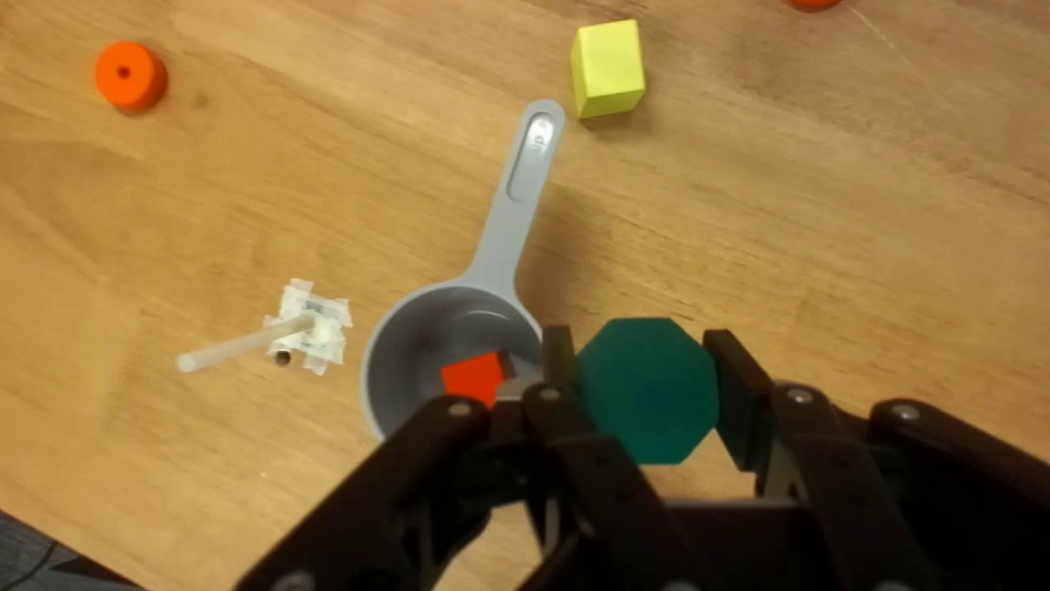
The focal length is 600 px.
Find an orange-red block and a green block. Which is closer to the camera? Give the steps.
Orange-red block: at (475, 378), depth ≈ 27.7 cm
Green block: at (648, 389), depth ≈ 15.3 cm
Comparison: 15.3 < 27.7
Closer: green block
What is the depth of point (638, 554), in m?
0.075
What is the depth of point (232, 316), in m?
0.334
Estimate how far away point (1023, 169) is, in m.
0.286
